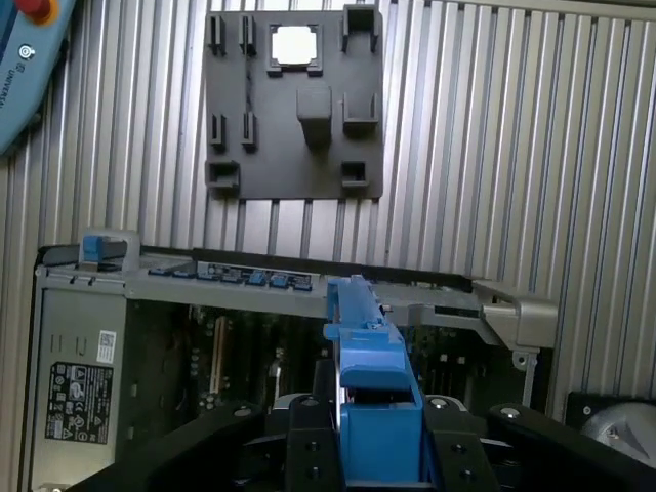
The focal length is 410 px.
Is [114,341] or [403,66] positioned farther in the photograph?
[403,66]

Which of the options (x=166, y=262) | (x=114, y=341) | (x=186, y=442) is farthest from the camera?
(x=166, y=262)

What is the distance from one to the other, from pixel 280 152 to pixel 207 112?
0.096m

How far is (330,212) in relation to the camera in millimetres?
481

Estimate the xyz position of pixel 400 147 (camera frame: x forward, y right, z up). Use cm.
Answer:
(48.1, 8.6, 12.4)

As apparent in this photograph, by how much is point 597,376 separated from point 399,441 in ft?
1.654

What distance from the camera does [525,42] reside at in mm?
484

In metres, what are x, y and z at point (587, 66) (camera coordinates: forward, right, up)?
(0.483, 0.313, 0.224)

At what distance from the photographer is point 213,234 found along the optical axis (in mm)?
481

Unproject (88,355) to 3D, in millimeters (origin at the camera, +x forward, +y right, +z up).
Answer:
(322, -191, -83)

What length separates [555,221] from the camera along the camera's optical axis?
0.482m

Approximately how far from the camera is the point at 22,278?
0.482 metres

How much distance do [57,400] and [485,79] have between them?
0.545m

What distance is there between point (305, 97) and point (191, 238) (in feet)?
0.760

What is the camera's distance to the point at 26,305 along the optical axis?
0.484m

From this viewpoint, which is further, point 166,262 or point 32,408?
point 166,262

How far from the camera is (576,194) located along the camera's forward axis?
48.3cm

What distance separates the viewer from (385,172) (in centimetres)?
48.1

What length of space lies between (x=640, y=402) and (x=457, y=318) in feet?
1.117

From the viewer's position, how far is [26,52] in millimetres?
444

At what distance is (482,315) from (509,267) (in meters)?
0.182

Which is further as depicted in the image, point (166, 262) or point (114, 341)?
point (166, 262)

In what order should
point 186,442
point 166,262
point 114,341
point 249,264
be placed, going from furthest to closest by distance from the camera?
point 249,264 > point 166,262 > point 114,341 > point 186,442
